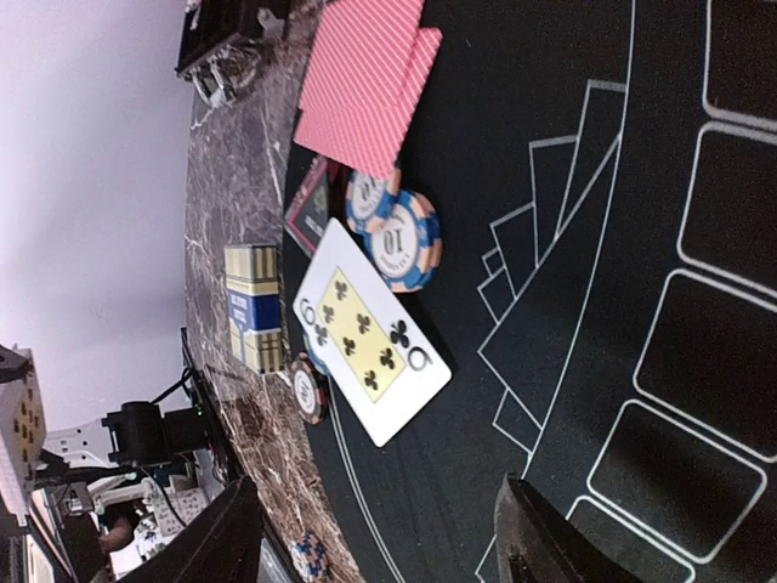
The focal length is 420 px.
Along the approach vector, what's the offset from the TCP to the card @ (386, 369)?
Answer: In the gripper's forward direction, the gap from the tips to the card @ (386, 369) measures 78 millimeters.
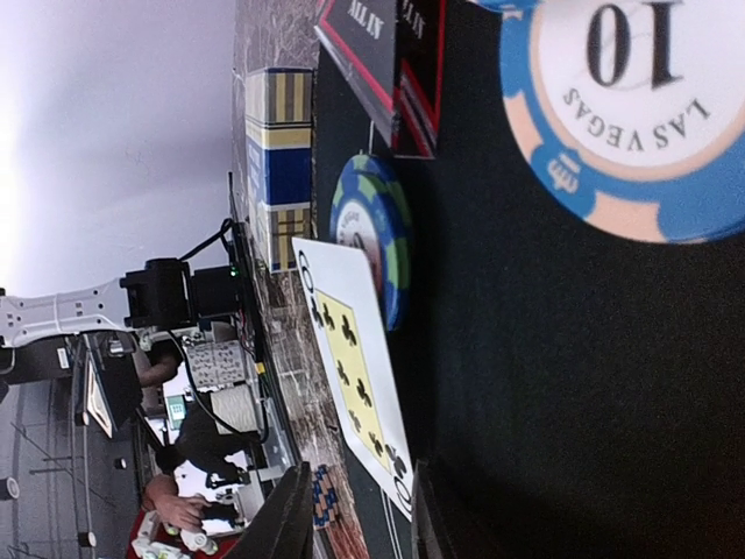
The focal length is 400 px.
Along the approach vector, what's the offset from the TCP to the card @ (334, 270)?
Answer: In the gripper's forward direction, the gap from the tips to the card @ (334, 270) measures 34 millimeters.
